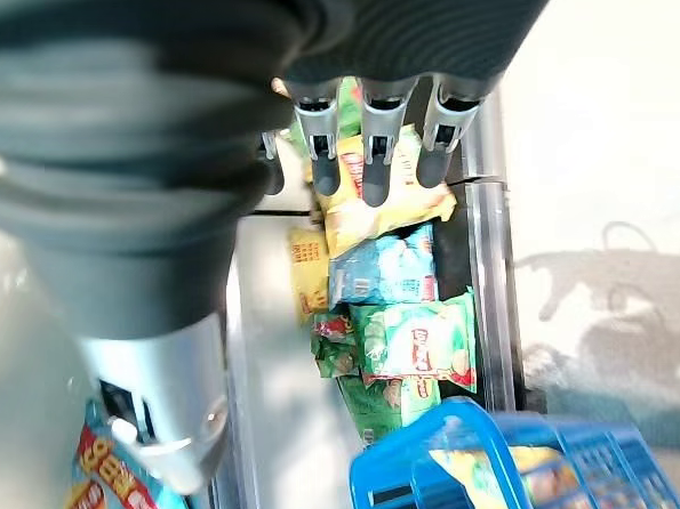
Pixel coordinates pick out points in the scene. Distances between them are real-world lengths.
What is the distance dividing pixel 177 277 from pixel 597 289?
1.963ft

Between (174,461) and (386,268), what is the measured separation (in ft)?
1.62

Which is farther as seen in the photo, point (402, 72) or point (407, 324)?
point (407, 324)

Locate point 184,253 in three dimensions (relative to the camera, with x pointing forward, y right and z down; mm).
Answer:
(63, -28, 0)

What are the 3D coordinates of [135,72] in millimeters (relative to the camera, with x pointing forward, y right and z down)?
(45, -25, -22)

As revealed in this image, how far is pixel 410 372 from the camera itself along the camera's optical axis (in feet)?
1.67

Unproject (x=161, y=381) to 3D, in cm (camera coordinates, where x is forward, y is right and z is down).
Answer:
(7.6, -3.9, 2.8)

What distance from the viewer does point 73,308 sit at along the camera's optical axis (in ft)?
0.21

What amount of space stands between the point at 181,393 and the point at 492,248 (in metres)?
0.54

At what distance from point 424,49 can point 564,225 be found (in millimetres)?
559

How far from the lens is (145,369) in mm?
73

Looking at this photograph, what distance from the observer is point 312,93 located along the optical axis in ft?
0.43

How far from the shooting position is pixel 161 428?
0.08 m

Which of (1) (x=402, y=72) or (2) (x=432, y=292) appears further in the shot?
(2) (x=432, y=292)

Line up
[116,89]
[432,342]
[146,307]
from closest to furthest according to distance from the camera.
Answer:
[116,89] → [146,307] → [432,342]

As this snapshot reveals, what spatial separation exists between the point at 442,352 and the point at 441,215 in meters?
0.21

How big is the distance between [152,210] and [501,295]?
57.0 centimetres

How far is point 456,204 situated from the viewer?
22.27 inches

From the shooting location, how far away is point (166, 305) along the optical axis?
67 millimetres

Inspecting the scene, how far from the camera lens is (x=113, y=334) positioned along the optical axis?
6.8cm

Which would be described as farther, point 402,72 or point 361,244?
point 361,244

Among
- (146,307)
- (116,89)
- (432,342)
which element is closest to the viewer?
(116,89)

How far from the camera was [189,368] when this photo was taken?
0.255ft
